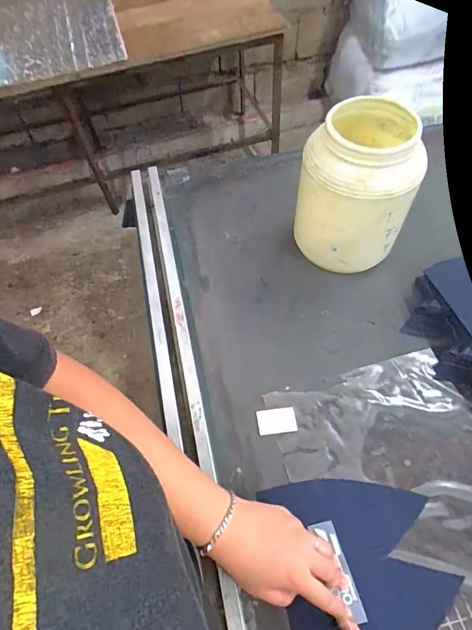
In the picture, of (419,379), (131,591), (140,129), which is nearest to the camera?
(131,591)

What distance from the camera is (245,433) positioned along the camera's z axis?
50.5cm

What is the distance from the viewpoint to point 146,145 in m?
2.171

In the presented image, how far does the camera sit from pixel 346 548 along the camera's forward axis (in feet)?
1.425

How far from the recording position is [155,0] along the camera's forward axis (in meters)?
1.363

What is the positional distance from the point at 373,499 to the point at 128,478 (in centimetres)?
36.0

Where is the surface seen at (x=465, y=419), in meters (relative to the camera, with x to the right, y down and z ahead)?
(0.301, 0.136, 0.504)

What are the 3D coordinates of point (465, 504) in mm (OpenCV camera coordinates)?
(268, 222, 449)

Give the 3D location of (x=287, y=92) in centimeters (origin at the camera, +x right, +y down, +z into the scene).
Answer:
(32.6, -139.8, 241.4)

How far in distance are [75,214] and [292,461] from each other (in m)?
1.708

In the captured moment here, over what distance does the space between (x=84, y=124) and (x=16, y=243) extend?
2.141ft

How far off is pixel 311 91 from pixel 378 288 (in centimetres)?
231.2

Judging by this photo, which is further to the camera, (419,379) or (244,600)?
(419,379)

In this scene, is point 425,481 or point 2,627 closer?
point 2,627

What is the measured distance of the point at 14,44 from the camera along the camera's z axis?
3.974 feet

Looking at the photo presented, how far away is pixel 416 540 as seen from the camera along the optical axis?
432mm

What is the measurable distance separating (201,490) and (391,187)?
40.7 cm

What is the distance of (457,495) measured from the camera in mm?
455

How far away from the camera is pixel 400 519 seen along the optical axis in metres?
0.443

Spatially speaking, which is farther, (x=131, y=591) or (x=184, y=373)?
(x=184, y=373)

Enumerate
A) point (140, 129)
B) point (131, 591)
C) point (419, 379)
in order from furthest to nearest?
point (140, 129), point (419, 379), point (131, 591)

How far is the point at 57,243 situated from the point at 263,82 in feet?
5.099

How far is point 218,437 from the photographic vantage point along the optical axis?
50.3 centimetres
